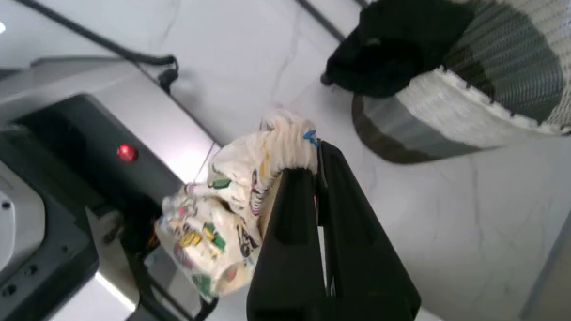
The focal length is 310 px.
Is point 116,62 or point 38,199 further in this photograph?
point 116,62

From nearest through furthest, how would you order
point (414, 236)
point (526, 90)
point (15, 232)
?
point (15, 232), point (526, 90), point (414, 236)

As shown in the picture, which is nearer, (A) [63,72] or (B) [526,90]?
(A) [63,72]

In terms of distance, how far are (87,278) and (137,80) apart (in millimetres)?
363

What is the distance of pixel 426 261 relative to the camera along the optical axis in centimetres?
89.0

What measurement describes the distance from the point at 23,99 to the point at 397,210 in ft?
2.903

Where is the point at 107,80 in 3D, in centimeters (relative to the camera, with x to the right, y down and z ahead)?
(-30.4, -13.7, 51.6)

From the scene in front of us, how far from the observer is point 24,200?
280 mm

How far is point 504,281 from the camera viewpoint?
936mm

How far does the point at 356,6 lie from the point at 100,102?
2.517ft

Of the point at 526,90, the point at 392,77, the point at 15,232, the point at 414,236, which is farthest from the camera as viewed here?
the point at 414,236

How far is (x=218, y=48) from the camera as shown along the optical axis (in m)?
0.823

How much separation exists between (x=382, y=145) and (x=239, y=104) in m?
0.393

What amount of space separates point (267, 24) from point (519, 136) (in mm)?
669

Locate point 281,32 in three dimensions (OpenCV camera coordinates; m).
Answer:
(-0.012, -0.367, 0.866)

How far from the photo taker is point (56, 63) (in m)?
0.510

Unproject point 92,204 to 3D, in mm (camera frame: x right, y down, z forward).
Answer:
(-233, 53, 365)

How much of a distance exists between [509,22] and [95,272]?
90.3 cm

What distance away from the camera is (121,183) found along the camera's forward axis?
516 mm

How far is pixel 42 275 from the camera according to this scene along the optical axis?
0.948 ft

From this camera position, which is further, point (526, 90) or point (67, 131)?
point (526, 90)

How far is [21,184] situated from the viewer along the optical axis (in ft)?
0.936

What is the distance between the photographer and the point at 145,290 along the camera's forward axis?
0.978ft
